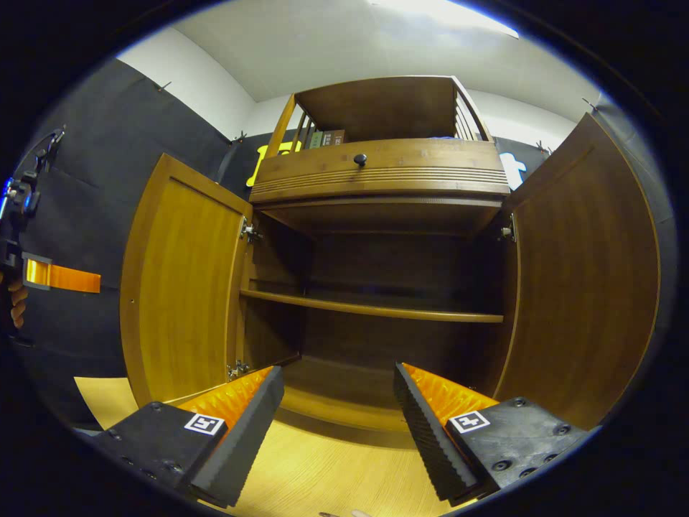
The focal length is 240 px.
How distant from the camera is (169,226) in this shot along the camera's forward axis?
24.5cm

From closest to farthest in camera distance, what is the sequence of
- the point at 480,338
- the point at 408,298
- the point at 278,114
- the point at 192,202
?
the point at 192,202
the point at 480,338
the point at 408,298
the point at 278,114

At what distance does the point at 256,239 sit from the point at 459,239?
48.7 cm

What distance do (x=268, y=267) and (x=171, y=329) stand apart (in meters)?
0.258

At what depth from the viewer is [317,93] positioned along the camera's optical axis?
0.528 meters

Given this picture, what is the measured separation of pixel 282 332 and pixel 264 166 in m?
0.465

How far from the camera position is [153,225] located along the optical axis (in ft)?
0.723

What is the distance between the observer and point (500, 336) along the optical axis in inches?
11.01

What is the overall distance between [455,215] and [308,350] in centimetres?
59.7

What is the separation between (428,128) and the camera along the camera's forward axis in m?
0.625

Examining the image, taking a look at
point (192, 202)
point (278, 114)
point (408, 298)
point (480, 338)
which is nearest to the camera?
point (192, 202)

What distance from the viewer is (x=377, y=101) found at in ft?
1.786

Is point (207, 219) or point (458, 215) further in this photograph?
point (458, 215)

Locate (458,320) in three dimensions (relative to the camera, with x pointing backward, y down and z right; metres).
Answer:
(-0.284, 0.098, 0.162)

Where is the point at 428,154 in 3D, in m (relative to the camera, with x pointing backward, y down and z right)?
(-0.342, -0.205, 0.146)

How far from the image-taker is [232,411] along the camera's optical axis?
76 millimetres

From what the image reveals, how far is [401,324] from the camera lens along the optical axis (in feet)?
2.006

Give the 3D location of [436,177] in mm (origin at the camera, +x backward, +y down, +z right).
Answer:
(-329, -148, 150)

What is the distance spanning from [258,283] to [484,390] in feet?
1.618

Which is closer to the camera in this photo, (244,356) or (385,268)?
(244,356)

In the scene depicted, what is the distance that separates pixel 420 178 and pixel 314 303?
28.9 centimetres

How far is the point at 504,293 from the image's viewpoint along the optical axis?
0.292 meters

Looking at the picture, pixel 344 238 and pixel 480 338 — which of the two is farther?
pixel 344 238
